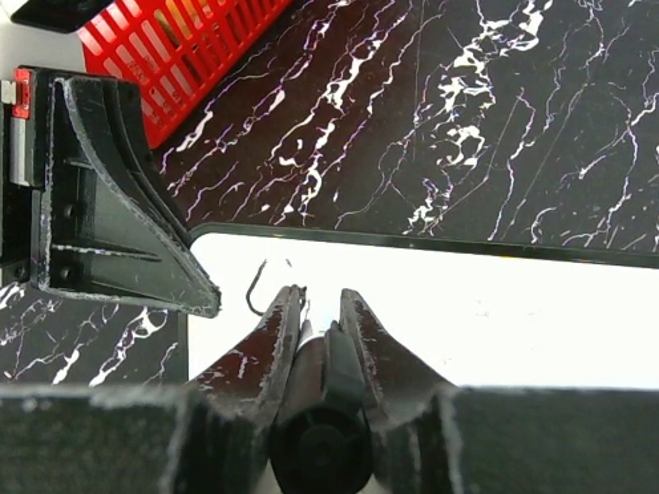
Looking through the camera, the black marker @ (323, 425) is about 7.6 cm away.
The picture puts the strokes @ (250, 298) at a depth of 23.9 cm.
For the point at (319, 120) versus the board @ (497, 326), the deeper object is the point at (319, 120).
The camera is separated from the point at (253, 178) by 44.6 cm.
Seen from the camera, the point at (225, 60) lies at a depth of 50.2 cm.
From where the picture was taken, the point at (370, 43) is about 49.3 cm away.
